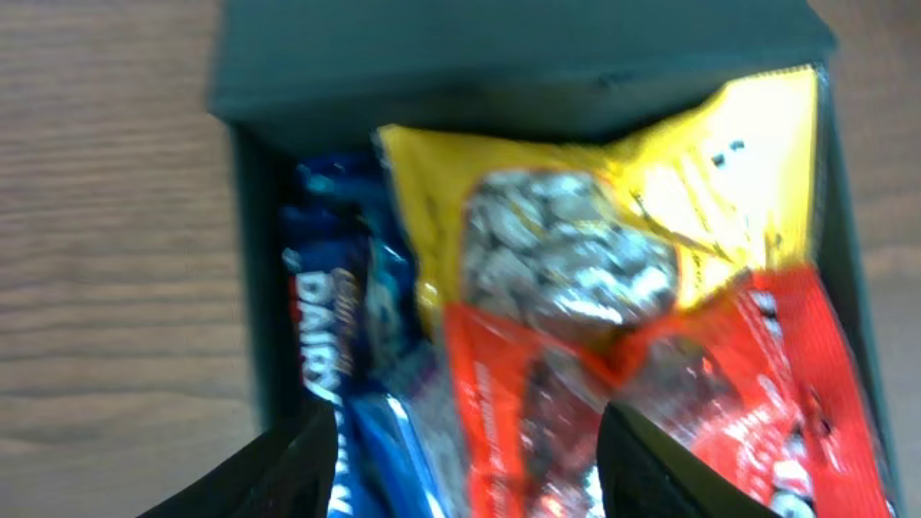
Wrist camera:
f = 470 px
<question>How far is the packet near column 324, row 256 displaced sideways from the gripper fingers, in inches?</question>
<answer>From here, 1.8 inches to the left.</answer>
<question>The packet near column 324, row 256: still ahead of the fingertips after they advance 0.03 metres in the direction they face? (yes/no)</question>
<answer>Yes.</answer>
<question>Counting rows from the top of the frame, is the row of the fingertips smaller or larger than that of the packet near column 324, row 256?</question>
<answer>The row number is larger for the fingertips.</answer>
